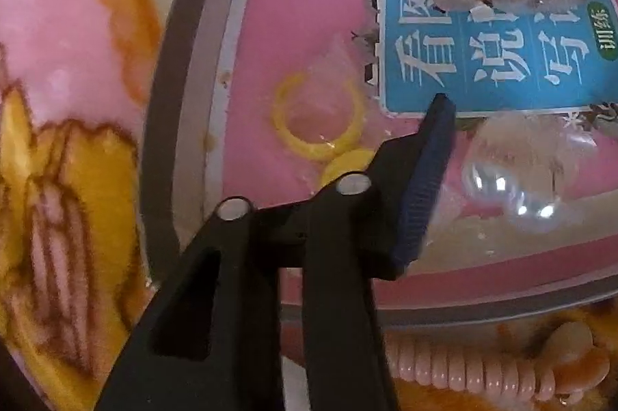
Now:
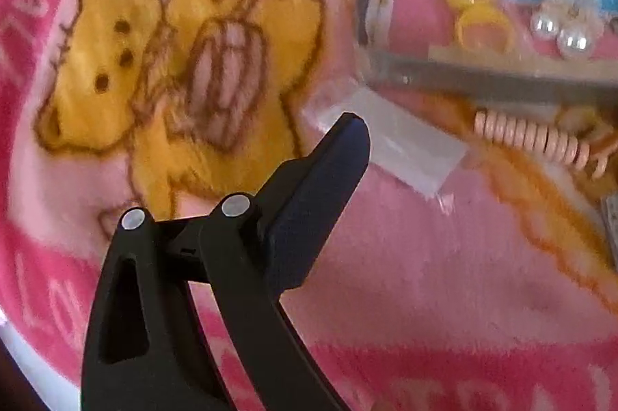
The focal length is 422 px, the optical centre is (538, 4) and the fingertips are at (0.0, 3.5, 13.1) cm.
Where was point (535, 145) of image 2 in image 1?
[468, 386]
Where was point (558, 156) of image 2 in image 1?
[508, 393]
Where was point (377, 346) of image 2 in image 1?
out of view
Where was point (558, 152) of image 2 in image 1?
[507, 389]
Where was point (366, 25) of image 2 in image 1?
[177, 198]
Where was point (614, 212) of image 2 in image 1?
out of view
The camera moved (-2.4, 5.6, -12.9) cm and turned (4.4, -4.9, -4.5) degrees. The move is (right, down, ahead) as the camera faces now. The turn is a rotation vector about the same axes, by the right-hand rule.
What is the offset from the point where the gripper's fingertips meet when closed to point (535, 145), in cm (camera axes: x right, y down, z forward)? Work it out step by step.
In image 1: (468, 386)
Lens distortion: too large to triangulate
Depth ≈ 21.6 cm
Right of the camera ≈ -0.1 cm
Down from the camera ≈ 7.5 cm
Offset = (right, down, depth) - fingertips = (-0.1, 7.5, 21.6) - (0.0, 3.5, 13.1) = (-0.1, 4.0, 8.5) cm
If I closed now, would that point be between the fingertips? no
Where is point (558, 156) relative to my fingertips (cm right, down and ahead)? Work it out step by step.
In image 1: (508, 393)
Lens distortion: too large to triangulate
Depth ≈ 21.6 cm
Right of the camera ≈ 1.1 cm
Down from the camera ≈ 8.2 cm
Offset = (right, down, depth) - fingertips = (1.1, 8.2, 21.6) - (0.0, 3.5, 13.1) = (1.1, 4.7, 8.5) cm
If I closed now, would that point be between the fingertips? no
